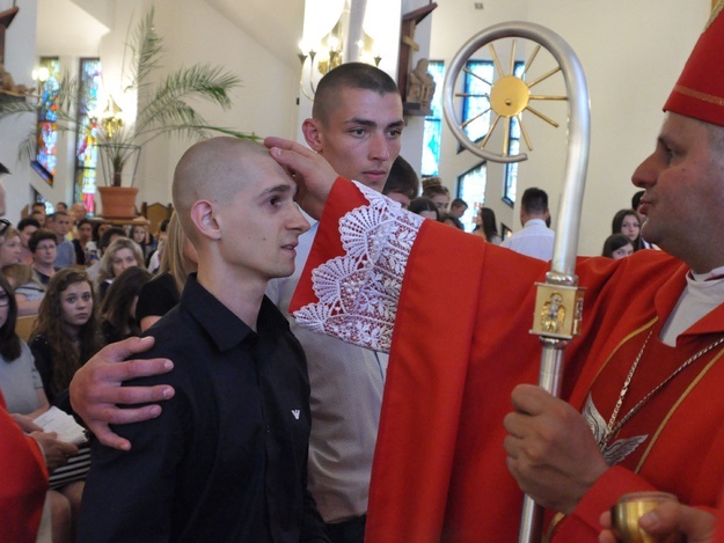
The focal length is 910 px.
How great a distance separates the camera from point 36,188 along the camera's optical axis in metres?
18.5

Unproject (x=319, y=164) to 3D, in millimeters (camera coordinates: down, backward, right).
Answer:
(-224, -1917, -90)

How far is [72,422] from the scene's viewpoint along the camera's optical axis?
2668 mm

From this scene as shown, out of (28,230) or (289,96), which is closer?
(28,230)

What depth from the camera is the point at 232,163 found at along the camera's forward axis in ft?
6.18

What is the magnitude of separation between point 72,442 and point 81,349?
2.11 metres

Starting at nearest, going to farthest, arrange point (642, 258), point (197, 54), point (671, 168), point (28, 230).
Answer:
point (671, 168), point (642, 258), point (28, 230), point (197, 54)

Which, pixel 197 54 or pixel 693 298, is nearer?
pixel 693 298

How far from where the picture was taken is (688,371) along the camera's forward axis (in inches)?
63.3

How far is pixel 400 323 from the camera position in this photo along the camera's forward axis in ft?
6.02

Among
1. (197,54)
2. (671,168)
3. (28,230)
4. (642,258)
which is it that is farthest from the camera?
(197,54)

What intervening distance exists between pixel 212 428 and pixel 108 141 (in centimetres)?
1379

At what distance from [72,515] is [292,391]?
1.28m

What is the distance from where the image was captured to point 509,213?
16703 mm

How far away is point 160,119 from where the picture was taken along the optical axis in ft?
56.8

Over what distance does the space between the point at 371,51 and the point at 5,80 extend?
5.34 metres

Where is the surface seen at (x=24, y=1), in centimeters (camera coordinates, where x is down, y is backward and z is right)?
(-364, -1235, -454)

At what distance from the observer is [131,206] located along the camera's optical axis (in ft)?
43.6

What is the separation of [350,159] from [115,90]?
49.5ft

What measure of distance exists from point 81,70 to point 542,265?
18694mm

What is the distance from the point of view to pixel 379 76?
2556 mm

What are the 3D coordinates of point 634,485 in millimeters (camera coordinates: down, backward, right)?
(332, -1398, 421)

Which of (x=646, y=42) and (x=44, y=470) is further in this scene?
(x=646, y=42)
